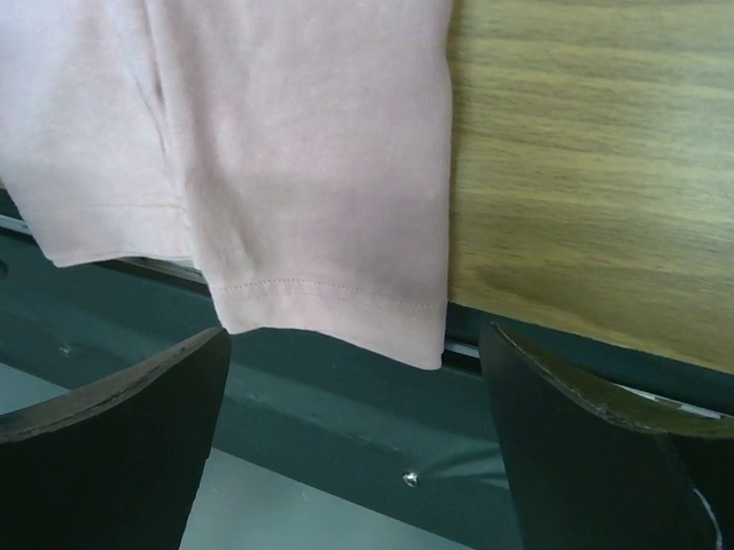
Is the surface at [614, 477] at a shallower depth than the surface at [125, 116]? yes
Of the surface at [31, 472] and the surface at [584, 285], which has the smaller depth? the surface at [31, 472]
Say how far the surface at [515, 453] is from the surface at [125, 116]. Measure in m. approx. 0.195 metres
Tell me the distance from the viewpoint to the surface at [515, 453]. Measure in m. approx. 0.116 metres
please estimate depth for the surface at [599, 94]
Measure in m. approx. 0.125 metres
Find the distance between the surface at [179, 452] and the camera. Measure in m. approx. 0.109 metres
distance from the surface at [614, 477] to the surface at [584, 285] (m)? approx. 0.096 metres
